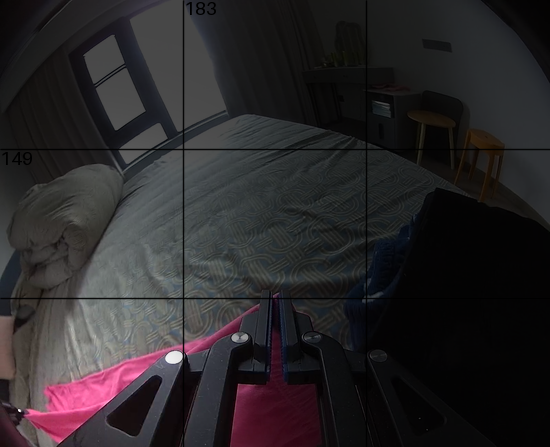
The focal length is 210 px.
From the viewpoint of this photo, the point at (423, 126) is 1067 millimetres away.
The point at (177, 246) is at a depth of 427 millimetres.
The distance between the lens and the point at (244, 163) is 624 millimetres.
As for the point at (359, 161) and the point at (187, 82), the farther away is the point at (187, 82).
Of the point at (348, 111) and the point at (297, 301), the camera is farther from the point at (348, 111).
